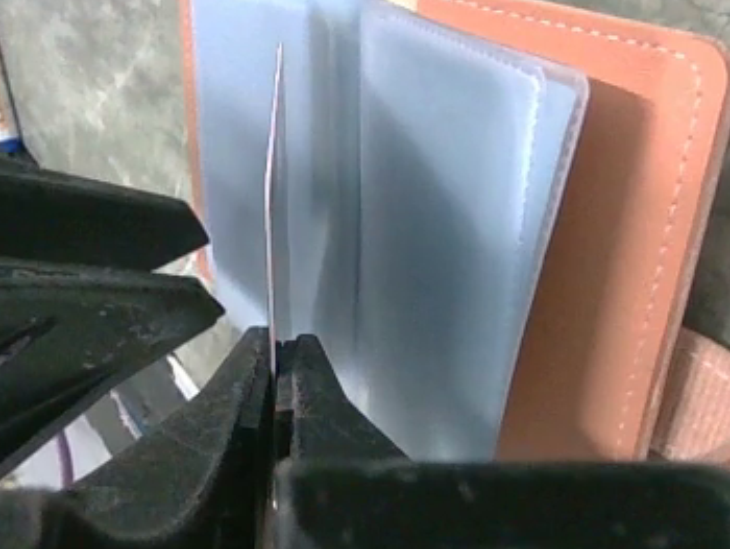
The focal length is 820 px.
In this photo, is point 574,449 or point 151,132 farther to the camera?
point 151,132

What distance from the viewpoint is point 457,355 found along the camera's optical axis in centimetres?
13.5

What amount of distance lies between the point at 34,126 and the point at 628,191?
349 millimetres

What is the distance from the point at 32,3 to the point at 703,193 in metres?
0.320

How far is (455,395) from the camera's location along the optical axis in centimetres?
13.9

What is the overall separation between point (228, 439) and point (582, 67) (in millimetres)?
68

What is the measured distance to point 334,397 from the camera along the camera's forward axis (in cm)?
10.9

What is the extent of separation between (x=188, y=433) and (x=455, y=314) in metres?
0.053

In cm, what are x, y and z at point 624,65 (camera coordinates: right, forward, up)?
(3.3, 10.7, 2.7)

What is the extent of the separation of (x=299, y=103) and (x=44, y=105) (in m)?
0.242

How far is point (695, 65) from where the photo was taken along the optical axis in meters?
0.100

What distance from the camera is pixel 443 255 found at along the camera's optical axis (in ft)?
0.440

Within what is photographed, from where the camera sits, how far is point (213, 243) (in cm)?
22.7

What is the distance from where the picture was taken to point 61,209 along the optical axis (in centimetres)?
18.8

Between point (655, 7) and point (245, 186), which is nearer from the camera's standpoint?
point (655, 7)

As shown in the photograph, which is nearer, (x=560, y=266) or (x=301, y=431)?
(x=301, y=431)

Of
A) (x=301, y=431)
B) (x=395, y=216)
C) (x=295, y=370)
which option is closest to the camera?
(x=301, y=431)

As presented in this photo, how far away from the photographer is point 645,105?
10.6cm

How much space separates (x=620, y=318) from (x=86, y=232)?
12.7 centimetres

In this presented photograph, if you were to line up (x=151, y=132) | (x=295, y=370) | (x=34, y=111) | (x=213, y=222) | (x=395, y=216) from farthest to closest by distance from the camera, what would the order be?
(x=34, y=111), (x=151, y=132), (x=213, y=222), (x=395, y=216), (x=295, y=370)

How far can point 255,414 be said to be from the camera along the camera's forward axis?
0.342 feet

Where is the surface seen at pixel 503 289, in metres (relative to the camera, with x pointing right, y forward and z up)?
(0.020, 0.119, -0.002)

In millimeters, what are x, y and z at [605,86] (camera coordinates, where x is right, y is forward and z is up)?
(32, 110, 25)
